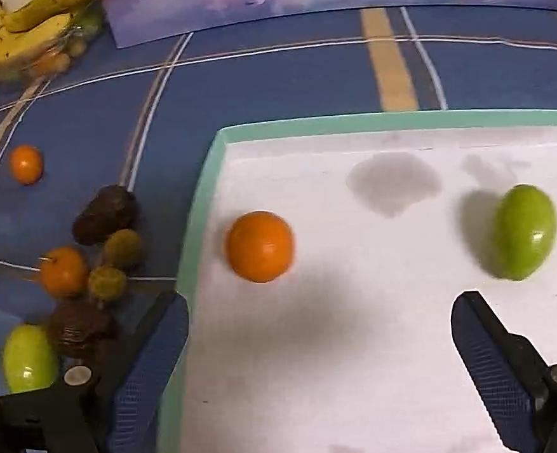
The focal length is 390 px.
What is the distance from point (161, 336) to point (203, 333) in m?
0.118

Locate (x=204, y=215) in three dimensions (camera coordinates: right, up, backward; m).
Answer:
(-0.043, 0.006, -0.226)

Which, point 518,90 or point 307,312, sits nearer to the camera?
point 307,312

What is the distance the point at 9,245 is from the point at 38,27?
0.948 feet

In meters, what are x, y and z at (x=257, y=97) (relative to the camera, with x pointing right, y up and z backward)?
(-0.018, 0.102, -0.299)

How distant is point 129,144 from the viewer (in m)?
0.304

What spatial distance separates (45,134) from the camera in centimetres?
34.3

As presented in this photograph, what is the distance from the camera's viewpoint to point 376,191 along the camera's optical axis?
0.235 meters

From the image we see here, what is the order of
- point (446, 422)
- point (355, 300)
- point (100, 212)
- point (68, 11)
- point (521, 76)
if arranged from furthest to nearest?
point (68, 11) → point (521, 76) → point (100, 212) → point (355, 300) → point (446, 422)

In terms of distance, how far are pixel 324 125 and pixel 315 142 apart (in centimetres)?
1.5

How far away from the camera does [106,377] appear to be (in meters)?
0.075

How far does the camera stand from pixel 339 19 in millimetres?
351

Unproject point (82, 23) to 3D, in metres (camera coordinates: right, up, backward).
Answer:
(-0.259, 0.249, -0.402)

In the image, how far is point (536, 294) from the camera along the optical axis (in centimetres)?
17.8

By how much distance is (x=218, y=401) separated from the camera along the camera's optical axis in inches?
7.37

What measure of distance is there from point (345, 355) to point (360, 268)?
5.0 centimetres

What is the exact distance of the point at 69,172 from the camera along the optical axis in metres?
0.303

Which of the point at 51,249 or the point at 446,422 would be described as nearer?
the point at 446,422

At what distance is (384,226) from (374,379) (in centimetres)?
8.9

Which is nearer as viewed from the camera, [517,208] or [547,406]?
[547,406]

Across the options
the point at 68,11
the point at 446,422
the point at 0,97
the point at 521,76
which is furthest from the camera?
the point at 0,97

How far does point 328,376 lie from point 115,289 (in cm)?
13.3

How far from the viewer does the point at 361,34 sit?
0.325 meters
